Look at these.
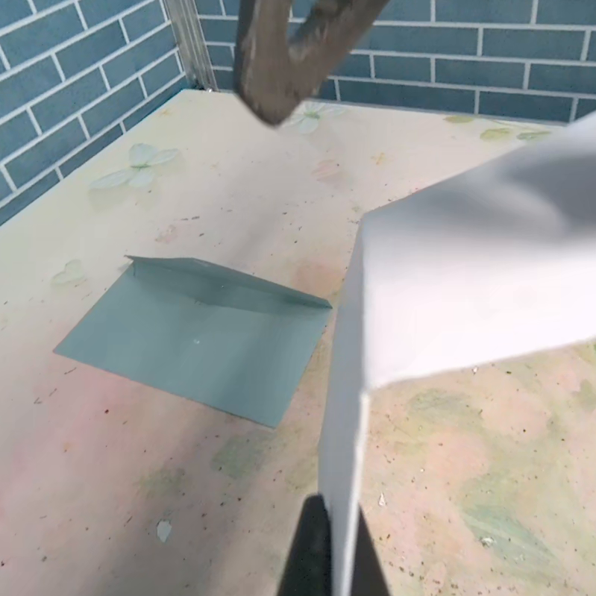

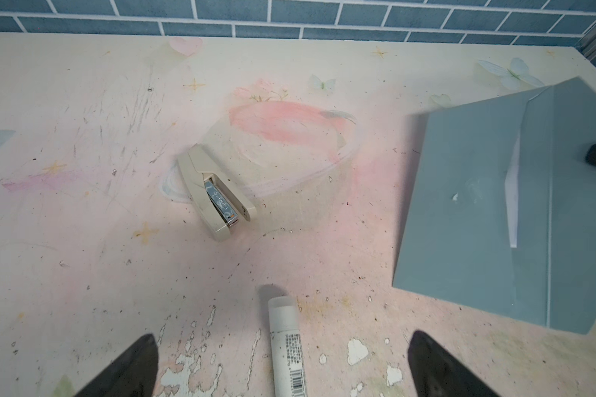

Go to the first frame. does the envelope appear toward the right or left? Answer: Left.
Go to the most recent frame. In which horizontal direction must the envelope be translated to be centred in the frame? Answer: Left.
